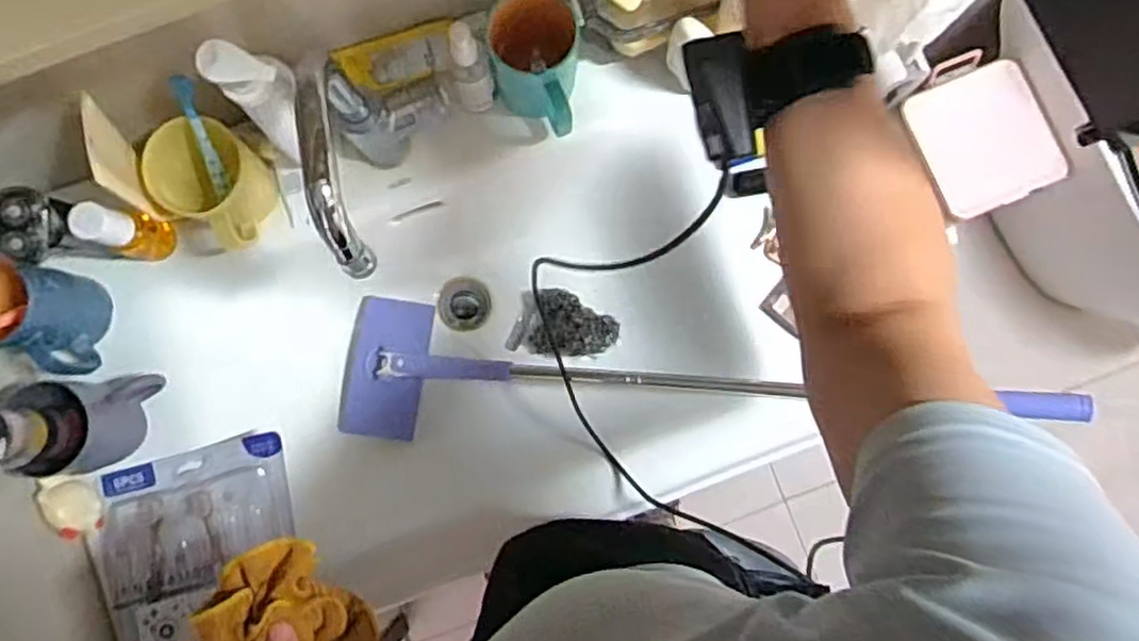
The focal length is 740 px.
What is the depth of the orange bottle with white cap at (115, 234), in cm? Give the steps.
Edge pixels: (67, 215), (176, 247)
Real span ~ 10.5 cm
Span in the image = sqrt((176 - 67)**2 + (247 - 215)**2) = 114 px
Depth = focal length * real span / span in the image = 740 * 10.5 / 114 = 68.2 cm
